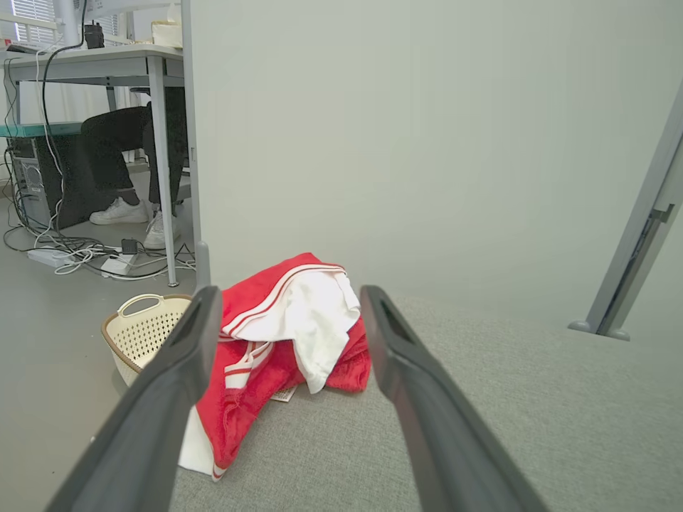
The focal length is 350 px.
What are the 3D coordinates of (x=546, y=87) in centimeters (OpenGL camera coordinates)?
(36.6, 30.3, -67.4)

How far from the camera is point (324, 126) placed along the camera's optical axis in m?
0.801

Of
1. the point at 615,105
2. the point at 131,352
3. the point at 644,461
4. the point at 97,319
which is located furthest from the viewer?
the point at 97,319

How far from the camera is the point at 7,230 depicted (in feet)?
5.271

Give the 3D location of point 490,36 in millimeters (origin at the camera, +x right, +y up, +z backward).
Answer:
(268, 396, -671)

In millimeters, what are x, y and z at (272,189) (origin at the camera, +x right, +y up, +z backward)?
(-176, 169, -886)

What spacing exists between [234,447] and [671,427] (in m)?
0.370

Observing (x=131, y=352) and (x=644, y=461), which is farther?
(x=131, y=352)

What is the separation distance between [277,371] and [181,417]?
24.2cm

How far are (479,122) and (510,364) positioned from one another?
0.510 metres

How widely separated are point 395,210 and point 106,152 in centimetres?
168.0

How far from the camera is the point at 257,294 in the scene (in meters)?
0.355

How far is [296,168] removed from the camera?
850mm

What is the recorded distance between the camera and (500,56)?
677 mm

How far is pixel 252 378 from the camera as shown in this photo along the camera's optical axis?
27.3 cm

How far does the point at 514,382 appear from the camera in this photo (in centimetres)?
35.2

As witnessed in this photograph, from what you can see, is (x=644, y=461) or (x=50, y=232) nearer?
(x=644, y=461)

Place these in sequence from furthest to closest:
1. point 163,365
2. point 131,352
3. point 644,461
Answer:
point 131,352 → point 644,461 → point 163,365

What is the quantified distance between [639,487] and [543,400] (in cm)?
9.0

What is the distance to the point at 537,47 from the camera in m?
0.658

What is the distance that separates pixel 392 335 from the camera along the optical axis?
3.34 inches

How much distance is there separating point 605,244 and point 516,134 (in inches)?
10.87

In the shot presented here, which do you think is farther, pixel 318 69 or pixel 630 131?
pixel 318 69
